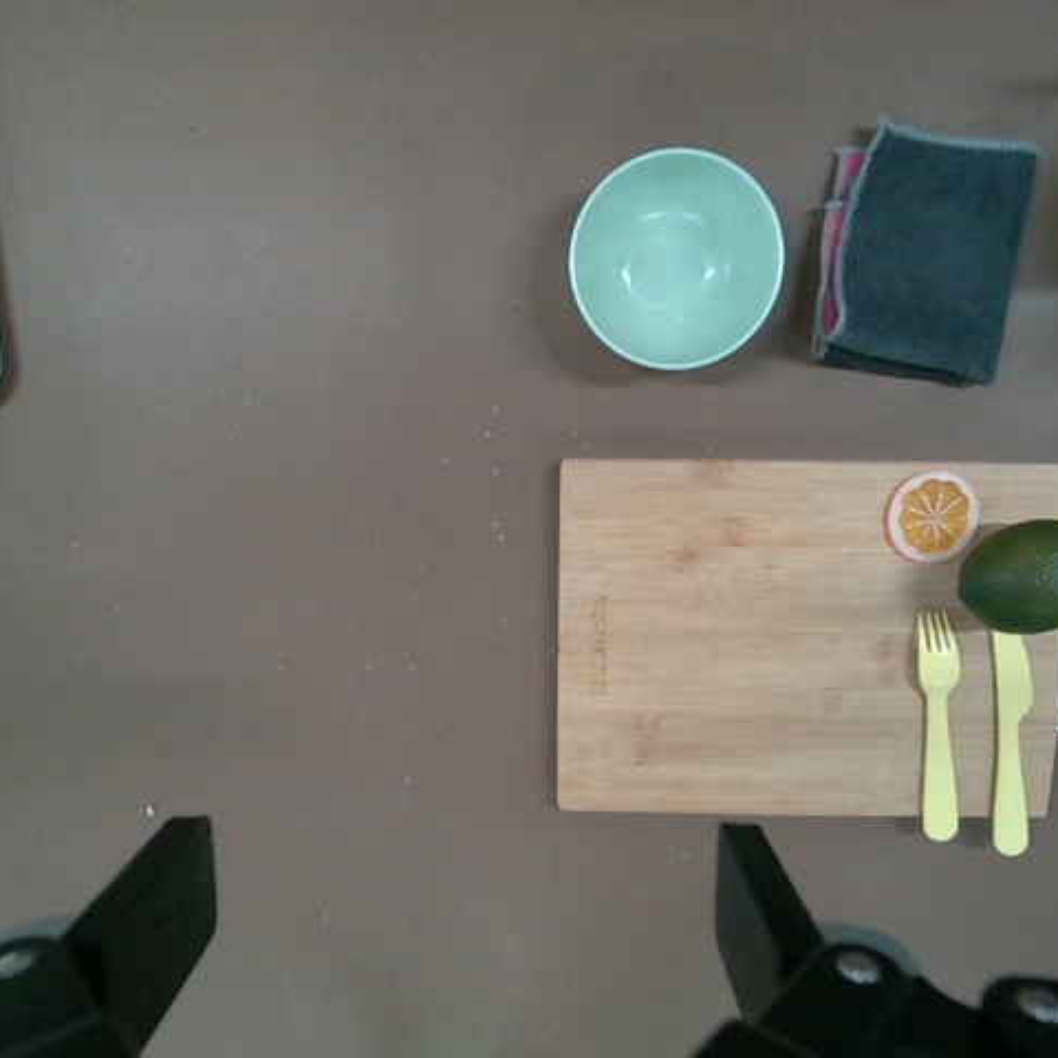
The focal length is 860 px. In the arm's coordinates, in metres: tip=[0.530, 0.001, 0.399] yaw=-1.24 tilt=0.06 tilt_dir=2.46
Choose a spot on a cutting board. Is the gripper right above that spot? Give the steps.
Cutting board: pixel (812, 640)
Where the gripper would land: (539, 532)
Error right in the image ~ 0.176 m
Error up in the image ~ -0.070 m
Image right, in the arm's axes = (cos(yaw), sin(yaw)) = (cos(-1.24), sin(-1.24)) = (0.325, -0.946)
Image up, in the arm's axes = (-sin(yaw), cos(yaw)) = (0.946, 0.325)
Move = error right * image right + error up * image up = 0.176 * (0.325, -0.946) + (-0.070) * (0.946, 0.325) = (-0.009, -0.189) m
Goal = tip + move = (0.530, 0.001) + (-0.009, -0.189) = (0.521, -0.188) m
Length of the move = sqrt((-0.009)**2 + (-0.189)**2) = 0.189 m
Lined up (within 0.02 m)? 0.189 >= 0.02, so no
